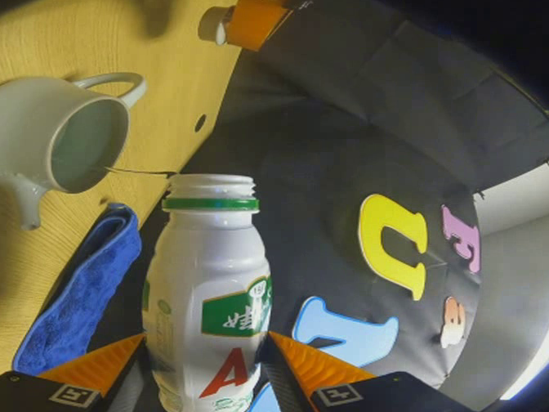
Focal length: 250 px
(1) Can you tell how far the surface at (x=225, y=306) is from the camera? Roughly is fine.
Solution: Roughly 87 mm.
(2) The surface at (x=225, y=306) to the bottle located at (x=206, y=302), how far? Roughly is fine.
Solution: Somewhere around 8 mm.
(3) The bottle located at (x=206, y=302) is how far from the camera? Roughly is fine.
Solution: Its depth is about 85 mm.
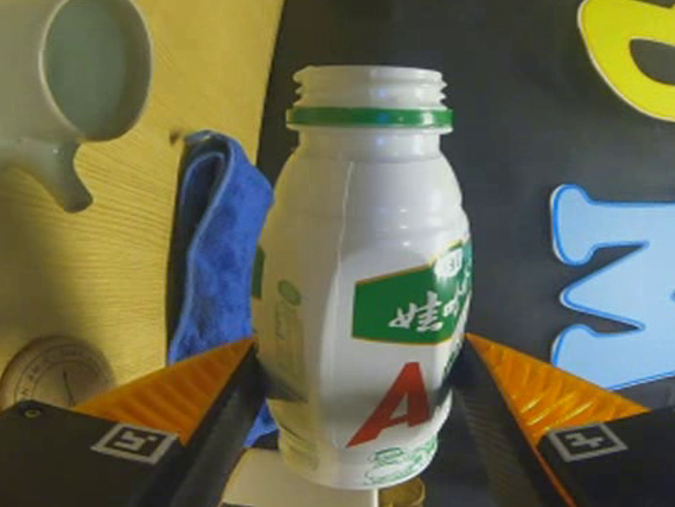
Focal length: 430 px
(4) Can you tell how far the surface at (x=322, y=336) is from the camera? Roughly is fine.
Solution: Roughly 101 mm.
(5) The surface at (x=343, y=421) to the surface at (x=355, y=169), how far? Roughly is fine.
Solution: Somewhere around 80 mm.
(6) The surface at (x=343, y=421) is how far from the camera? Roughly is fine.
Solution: Its depth is about 114 mm.
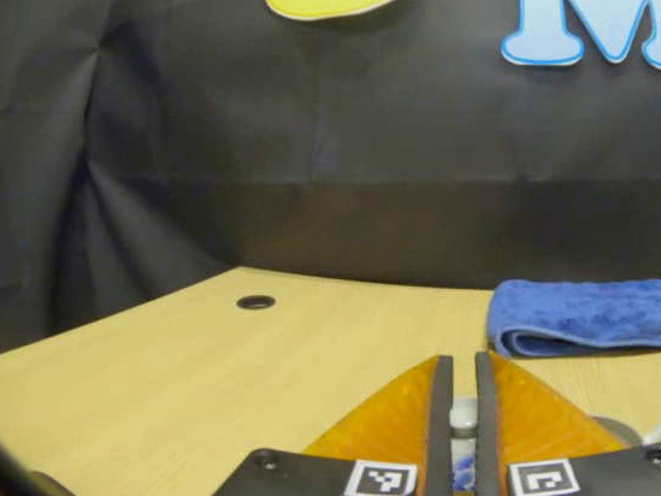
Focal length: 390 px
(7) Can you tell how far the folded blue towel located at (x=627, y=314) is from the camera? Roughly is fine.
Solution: Roughly 342 mm.
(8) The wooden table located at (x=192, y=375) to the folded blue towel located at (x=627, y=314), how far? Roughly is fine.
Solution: Somewhere around 487 mm.
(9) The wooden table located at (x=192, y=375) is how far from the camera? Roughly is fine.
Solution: Its depth is about 386 mm.
